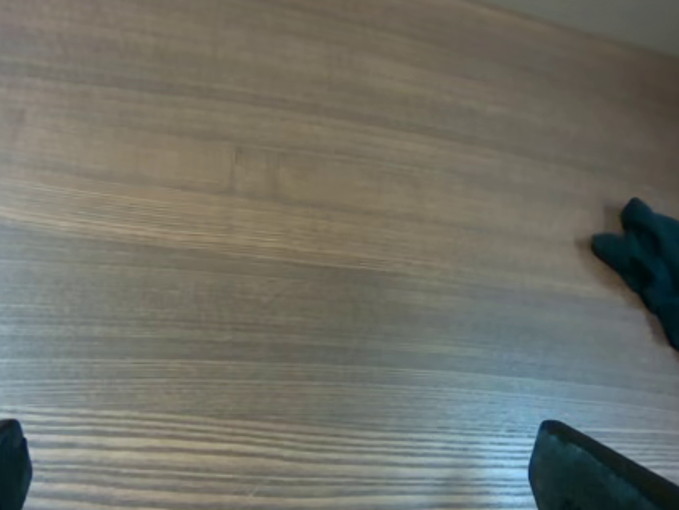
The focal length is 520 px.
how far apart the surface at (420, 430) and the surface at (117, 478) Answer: 20.7 centimetres
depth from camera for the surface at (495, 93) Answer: 58.6 centimetres
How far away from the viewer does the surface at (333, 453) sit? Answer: 34.8 centimetres
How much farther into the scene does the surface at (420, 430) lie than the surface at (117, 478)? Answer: 8.7 centimetres
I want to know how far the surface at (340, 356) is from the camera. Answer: 38.1 centimetres
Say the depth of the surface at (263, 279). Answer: 38.4 centimetres
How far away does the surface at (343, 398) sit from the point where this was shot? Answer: 36.8 centimetres
